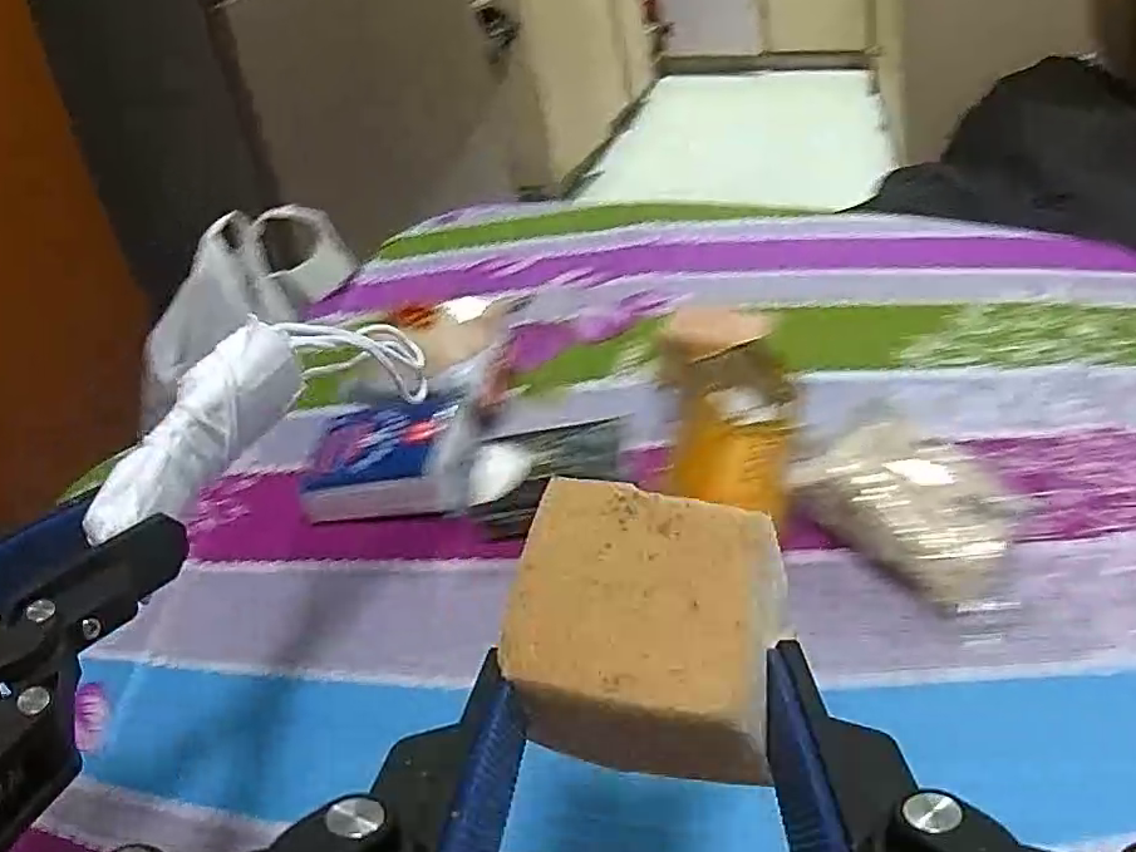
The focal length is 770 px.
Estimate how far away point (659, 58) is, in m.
2.74
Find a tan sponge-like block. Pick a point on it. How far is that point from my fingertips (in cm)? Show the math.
Where the fingertips would meet: pixel (653, 696), depth ≈ 12.9 cm
Tan sponge-like block: pixel (644, 626), depth ≈ 10.4 cm
Forward = object depth - fingertip depth = 10.4 - 12.9 = -2.5 cm
Right of the fingertips ≈ -0.1 cm
Down from the fingertips ≈ -1.7 cm
Straight-line distance = sqrt(forward^2 + right^2 + down^2) = sqrt((-2.5)^2 + (-0.1)^2 + (-1.7)^2) = 3.0 cm
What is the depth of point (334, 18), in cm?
79.2
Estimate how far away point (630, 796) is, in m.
0.21
